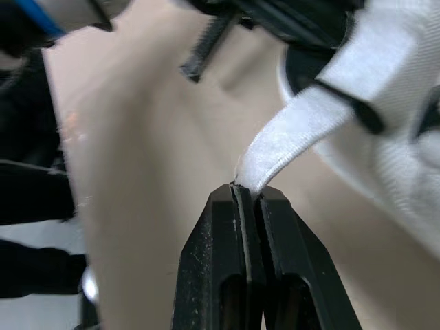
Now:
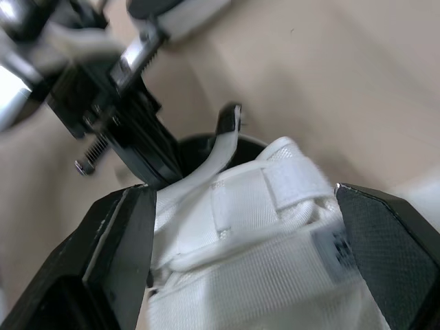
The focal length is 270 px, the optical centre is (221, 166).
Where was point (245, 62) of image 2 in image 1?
out of view
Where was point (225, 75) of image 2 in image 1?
out of view
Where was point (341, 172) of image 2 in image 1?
out of view
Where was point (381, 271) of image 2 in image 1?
on the gripper
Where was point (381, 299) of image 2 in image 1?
on the gripper
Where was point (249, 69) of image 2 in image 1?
out of view
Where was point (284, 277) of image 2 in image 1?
out of view
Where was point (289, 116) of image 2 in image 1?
out of view
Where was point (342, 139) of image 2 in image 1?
out of view
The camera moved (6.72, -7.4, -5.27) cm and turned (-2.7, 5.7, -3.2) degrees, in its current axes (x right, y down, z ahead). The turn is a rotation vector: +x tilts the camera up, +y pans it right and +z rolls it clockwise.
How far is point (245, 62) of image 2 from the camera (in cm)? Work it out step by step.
Same point in image 1: out of view, so can't triangulate
Depth by eye: about 22.1 cm
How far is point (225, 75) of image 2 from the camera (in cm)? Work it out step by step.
Same point in image 1: out of view, so can't triangulate
Depth by eye: about 22.3 cm
